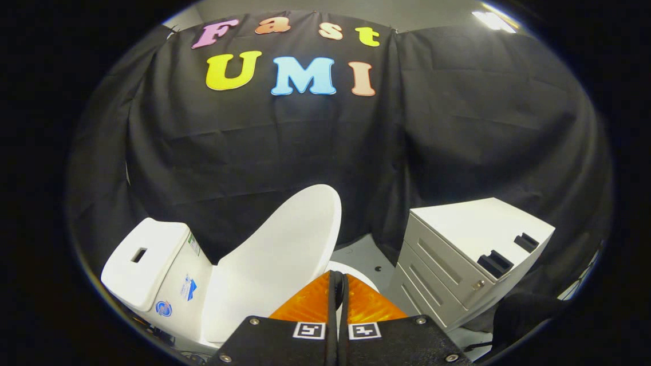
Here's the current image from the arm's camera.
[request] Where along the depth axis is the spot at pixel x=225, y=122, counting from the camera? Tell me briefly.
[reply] Roughly 32.8 in.
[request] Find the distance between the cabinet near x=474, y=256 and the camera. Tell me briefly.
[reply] Around 10.4 in.
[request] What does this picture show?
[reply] It shows a fisheye view over a gripper facing a white toilet and a white drawer cabinet, with a black cloth backdrop behind them.
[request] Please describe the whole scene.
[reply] A wide-angle camera looks over a gripper with orange fingers and small black-and-white markers. In front of it are a white toilet with its lid raised and a white cabinet with drawers. Black cloth hangs behind them, with colourful letters spelling "Fast UMI" near the top.
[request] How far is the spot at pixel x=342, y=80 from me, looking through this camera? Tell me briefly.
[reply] I'd estimate 39.5 in.
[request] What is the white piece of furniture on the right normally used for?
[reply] Storing things in drawers.
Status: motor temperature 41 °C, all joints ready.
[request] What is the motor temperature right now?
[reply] 41 °C.
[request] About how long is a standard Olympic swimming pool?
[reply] An Olympic swimming pool is 50 metres long.
